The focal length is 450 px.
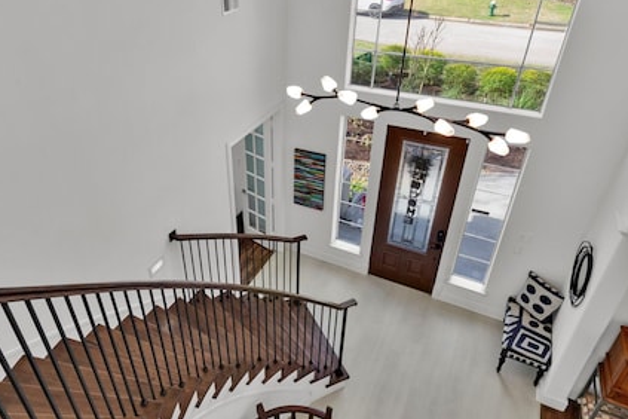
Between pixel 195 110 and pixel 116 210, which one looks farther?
pixel 195 110

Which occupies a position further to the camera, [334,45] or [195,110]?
[334,45]

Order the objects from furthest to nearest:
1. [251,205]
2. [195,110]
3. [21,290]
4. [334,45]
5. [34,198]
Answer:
[251,205]
[334,45]
[195,110]
[34,198]
[21,290]

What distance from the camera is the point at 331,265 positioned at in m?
6.22

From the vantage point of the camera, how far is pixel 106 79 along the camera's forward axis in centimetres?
270

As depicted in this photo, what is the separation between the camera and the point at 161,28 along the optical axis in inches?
120

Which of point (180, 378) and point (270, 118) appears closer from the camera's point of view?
point (180, 378)

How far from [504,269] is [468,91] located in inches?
77.9

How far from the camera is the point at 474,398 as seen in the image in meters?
4.71

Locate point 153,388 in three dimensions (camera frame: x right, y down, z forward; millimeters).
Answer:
(-920, 1018, 2517)

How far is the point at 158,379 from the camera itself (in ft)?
8.60

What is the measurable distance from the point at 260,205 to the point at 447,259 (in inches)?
94.7

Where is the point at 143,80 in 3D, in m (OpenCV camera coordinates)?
(-1.21, -0.91, 3.02)

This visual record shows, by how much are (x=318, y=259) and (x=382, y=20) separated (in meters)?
3.15

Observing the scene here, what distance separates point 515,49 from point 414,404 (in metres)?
3.42

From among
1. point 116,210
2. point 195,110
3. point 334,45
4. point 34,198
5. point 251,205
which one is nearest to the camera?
point 34,198

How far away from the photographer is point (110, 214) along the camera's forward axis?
306cm

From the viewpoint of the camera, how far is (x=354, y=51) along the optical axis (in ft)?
16.0

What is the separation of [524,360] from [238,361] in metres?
3.01

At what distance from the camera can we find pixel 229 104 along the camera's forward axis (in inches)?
165

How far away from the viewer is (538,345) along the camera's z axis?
481 cm

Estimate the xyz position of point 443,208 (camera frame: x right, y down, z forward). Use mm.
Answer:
(1396, -19, 5266)

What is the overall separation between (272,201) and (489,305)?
2822 mm
